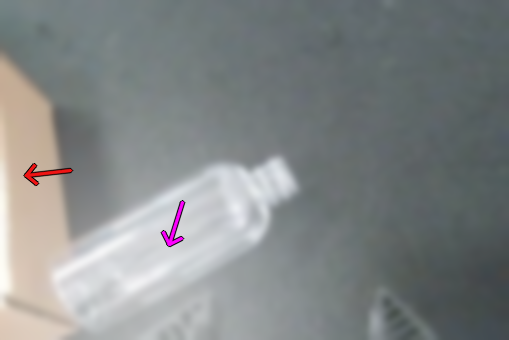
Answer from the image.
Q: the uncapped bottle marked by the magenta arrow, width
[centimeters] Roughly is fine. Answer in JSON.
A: {"result_cm": 4}
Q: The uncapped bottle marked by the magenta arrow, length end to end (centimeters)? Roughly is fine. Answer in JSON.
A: {"result_cm": 11}
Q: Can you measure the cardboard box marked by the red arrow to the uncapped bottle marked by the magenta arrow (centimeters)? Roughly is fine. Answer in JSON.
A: {"result_cm": 9}
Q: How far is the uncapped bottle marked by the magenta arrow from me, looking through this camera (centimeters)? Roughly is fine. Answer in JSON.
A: {"result_cm": 20}
